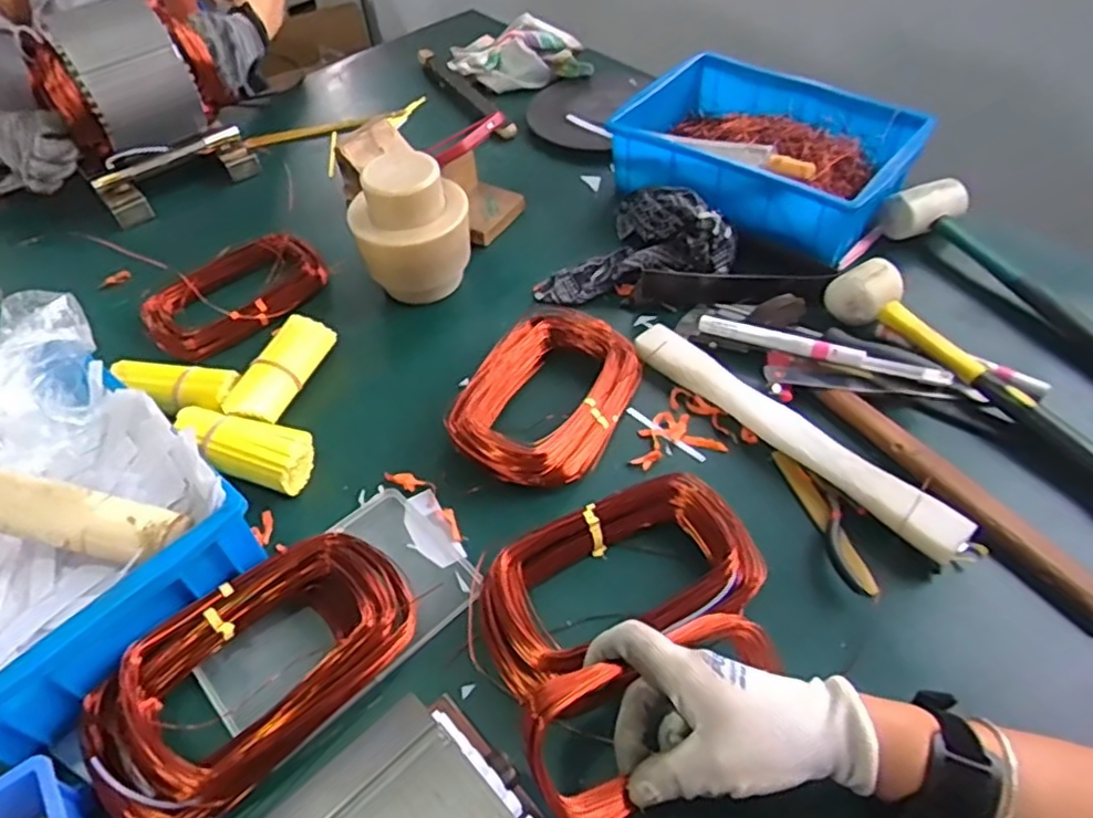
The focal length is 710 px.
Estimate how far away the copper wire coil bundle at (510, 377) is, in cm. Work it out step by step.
Edges: (601, 319), (496, 476)
Actual size ≈ 16.0 cm
Size in the image = sqrt((601 - 496)^2 + (476 - 319)^2) = 189 px
Distance = focal length * actual size / size in the image = 710 * 16.0 / 189 = 60.1 cm
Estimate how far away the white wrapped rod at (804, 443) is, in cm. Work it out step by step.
Edges: (639, 333), (966, 549)
Actual size ≈ 31.4 cm
Size in the image = sqrt((966 - 639)^2 + (549 - 333)^2) = 392 px
Distance = focal length * actual size / size in the image = 710 * 31.4 / 392 = 56.9 cm
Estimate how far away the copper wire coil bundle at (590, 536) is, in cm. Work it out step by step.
Edges: (483, 637), (746, 528)
Actual size ≈ 19.7 cm
Size in the image = sqrt((746 - 483)^2 + (637 - 528)^2) = 285 px
Distance = focal length * actual size / size in the image = 710 * 19.7 / 285 = 49.1 cm
